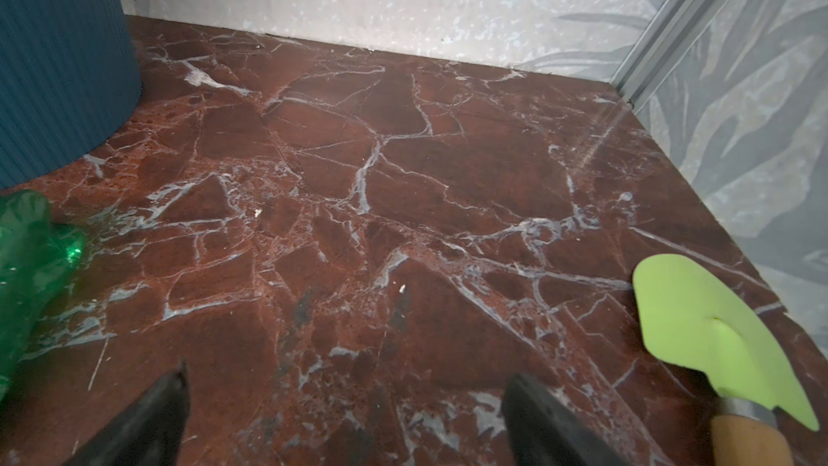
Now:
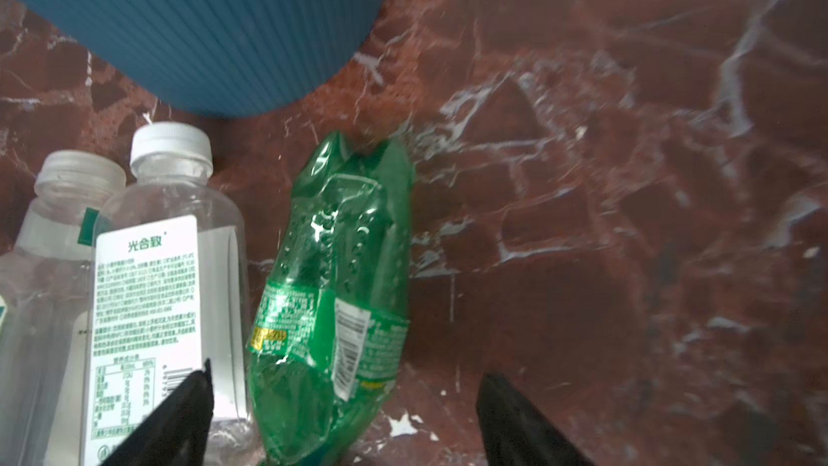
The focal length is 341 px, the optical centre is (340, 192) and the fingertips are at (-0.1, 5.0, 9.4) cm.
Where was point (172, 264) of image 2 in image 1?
out of view
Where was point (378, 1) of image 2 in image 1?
[119, 120]
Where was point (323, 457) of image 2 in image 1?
out of view
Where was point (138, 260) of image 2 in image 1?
out of view
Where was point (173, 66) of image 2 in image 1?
out of view
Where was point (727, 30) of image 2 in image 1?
[361, 153]
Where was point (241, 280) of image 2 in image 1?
out of view
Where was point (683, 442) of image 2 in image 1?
out of view
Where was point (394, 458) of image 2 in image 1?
out of view
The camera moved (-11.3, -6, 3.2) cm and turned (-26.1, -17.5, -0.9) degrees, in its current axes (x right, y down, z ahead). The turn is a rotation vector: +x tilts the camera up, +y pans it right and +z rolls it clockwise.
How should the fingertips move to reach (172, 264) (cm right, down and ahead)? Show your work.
Match in image 1: out of view, so can't triangulate
Depth by eye ≈ 15.6 cm
Right of the camera ≈ -7.7 cm
Down from the camera ≈ 3.1 cm
From the fingertips = (right, down, depth) − fingertips = (-7.7, 3.1, 15.6) − (-0.1, 5.0, 9.4) = (-7.6, -1.9, 6.2) cm
Between the fingers? no
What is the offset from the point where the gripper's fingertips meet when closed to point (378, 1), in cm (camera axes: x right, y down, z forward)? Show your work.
Match in image 1: (119, 120)
Lens distortion: small
Corrected for the turn = (119, 120) rotated by (26.1, 17.5, 0.9) degrees = (219, -51)
Parallax in x = 219 − 378 = -159 px
Pixels from centre = 219 − 340 = -121 px
Depth = (focal length × move right − pixels from centre × move ahead) / parallax = (341 × (-11.3) − (-121) × 3.2) / (-159) = (-3853.3 − (-387.2)) / (-159) = -3466.1 / (-159) = 21.8 cm
Right of the camera ≈ 2.4 cm
Down from the camera ≈ -11.4 cm
From the fingertips = (right, down, depth) − fingertips = (2.4, -11.4, 21.8) − (-0.1, 5.0, 9.4) = (2.5, -16.4, 12.4) cm
Between the fingers? no
